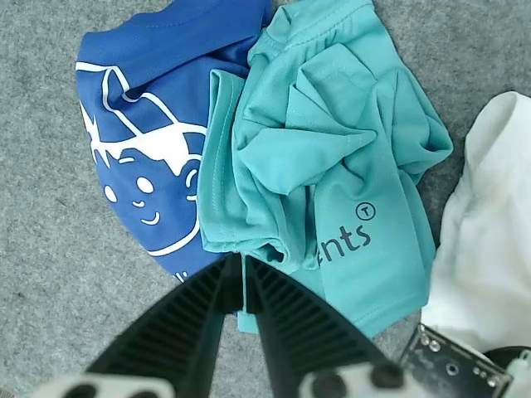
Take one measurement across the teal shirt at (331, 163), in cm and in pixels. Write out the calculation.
True size ≈ 14.2 cm
Edge pixels: (204, 149), (422, 174)
Size in the image = √((422 − 204)² + (174 − 149)²) = 219 px
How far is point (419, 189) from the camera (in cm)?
25.5
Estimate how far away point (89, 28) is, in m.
0.274
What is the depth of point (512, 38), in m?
0.244
